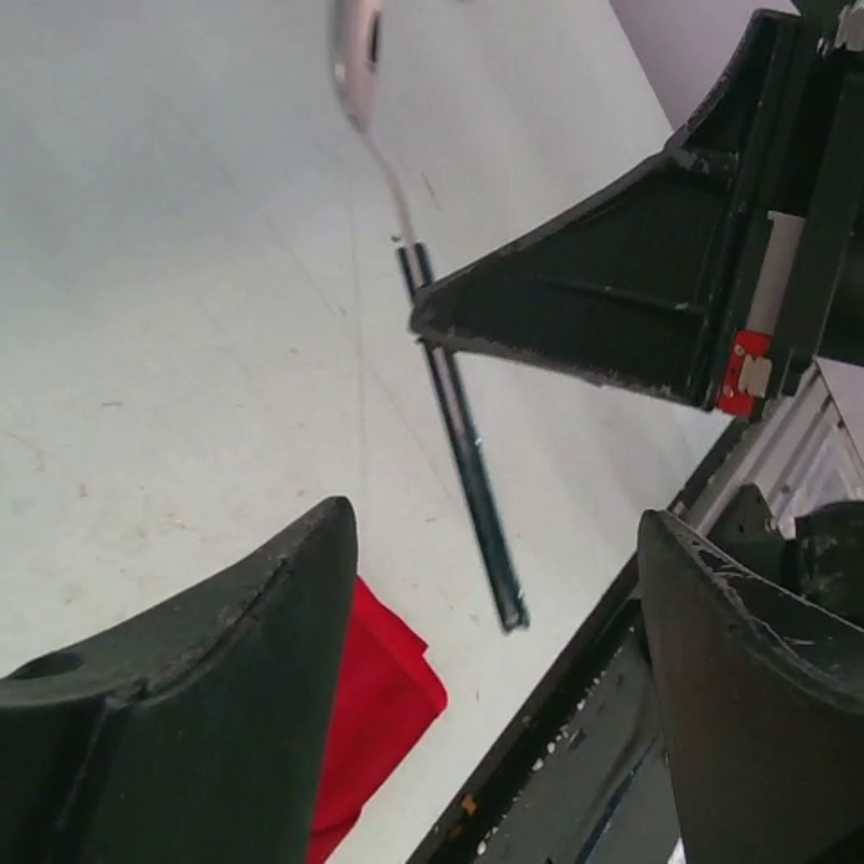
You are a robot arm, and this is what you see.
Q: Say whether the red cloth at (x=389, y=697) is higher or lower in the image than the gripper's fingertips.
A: lower
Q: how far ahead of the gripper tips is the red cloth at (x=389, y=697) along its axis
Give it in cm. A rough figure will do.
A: 5 cm
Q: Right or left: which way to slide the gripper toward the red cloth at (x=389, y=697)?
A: left
